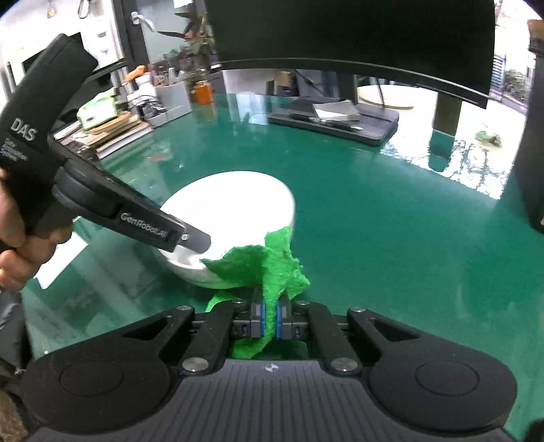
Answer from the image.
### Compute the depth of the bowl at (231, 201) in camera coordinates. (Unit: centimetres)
23.6 cm

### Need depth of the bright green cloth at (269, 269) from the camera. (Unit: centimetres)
12.4 cm

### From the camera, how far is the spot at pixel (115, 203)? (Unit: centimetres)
10.9 cm

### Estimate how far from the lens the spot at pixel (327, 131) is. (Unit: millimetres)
409 mm

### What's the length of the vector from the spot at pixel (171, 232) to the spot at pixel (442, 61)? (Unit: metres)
0.393 m

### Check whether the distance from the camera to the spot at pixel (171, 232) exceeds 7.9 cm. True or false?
True

